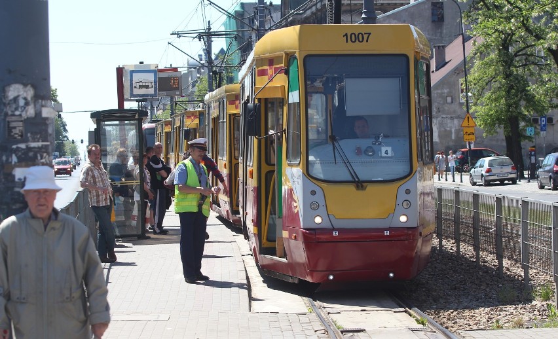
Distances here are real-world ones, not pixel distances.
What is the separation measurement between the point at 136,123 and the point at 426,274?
651cm

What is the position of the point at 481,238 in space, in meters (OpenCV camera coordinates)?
(3.08, 1.05, 13.48)

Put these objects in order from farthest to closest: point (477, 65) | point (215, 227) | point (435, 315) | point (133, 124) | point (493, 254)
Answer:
point (477, 65), point (215, 227), point (133, 124), point (493, 254), point (435, 315)

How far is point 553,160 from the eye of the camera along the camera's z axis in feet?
126

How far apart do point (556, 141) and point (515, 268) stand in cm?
5380

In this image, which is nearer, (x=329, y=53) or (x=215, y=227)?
(x=329, y=53)

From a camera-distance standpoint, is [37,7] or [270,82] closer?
[37,7]

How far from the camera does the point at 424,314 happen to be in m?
9.50

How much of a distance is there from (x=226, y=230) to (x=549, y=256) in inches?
418

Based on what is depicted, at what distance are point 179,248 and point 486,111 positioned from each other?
35.7m

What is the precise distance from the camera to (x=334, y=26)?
1086cm

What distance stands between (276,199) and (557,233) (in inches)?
144

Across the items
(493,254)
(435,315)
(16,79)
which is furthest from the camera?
(493,254)

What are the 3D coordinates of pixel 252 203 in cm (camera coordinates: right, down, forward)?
(-37, 47, 1240)

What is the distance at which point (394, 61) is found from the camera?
10.9 m

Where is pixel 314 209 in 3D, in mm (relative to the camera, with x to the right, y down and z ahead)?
(421, 468, 10445)

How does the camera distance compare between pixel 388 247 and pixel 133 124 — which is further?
pixel 133 124

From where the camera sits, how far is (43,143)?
580 centimetres

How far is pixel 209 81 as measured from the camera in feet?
157

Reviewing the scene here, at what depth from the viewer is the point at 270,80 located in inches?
435

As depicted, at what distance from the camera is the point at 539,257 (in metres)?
11.1

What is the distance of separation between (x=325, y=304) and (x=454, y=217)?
5.05 metres

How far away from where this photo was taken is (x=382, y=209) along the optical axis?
1050 centimetres
